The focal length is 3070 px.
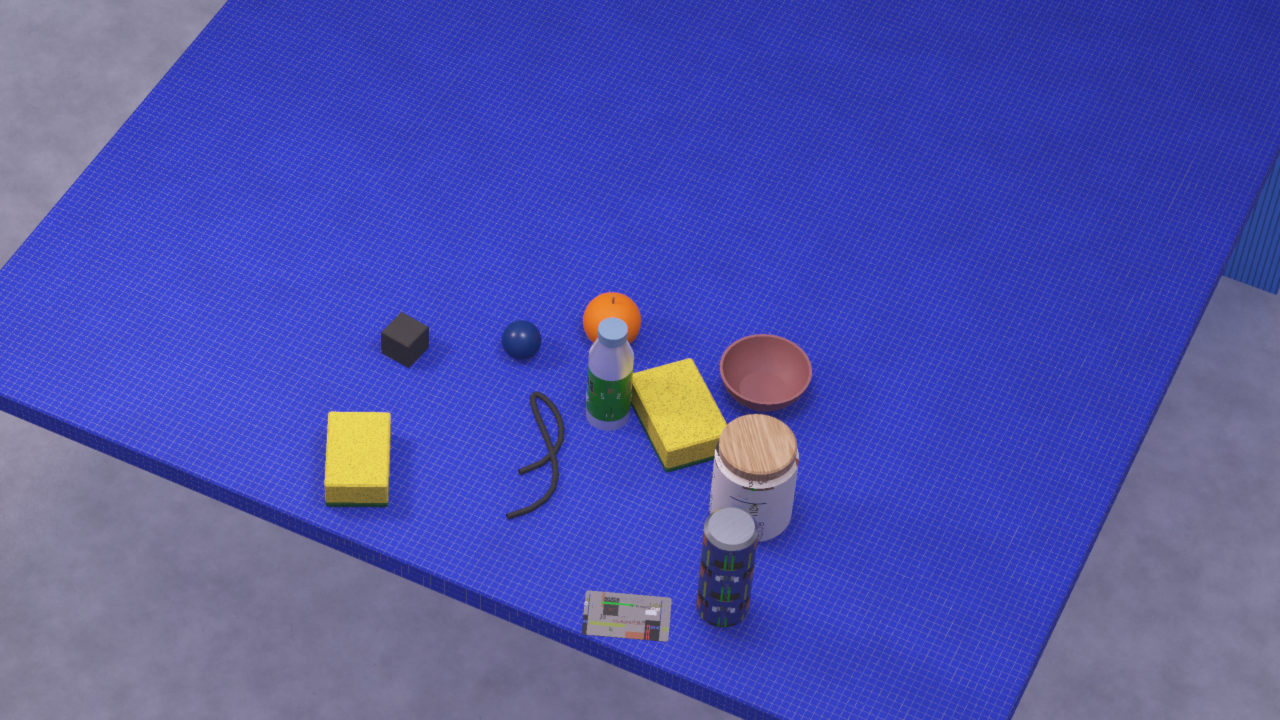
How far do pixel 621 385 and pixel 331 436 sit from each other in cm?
30.1

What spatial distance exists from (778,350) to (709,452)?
155mm

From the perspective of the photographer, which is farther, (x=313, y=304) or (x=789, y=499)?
(x=313, y=304)

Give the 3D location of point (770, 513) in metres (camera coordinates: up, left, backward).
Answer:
(-0.154, -0.131, -3.078)

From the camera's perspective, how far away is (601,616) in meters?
3.05

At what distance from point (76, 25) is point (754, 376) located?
5.290 feet

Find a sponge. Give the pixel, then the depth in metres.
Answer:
(358, 459), 3.117 metres

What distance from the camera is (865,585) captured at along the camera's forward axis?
308.8cm

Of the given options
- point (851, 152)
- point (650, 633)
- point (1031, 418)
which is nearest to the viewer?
point (650, 633)

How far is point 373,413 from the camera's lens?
3.16 meters

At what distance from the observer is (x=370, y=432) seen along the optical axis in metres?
3.14

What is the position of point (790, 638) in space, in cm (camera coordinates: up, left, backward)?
(-27.6, -14.9, -304.1)

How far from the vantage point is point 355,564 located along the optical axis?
3853 millimetres

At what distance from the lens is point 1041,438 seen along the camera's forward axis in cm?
322.5

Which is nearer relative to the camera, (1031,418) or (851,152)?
(1031,418)

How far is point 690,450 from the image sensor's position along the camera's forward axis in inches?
124.24

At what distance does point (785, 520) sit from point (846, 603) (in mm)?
107

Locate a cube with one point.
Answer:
[405, 340]

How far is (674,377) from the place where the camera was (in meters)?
3.21
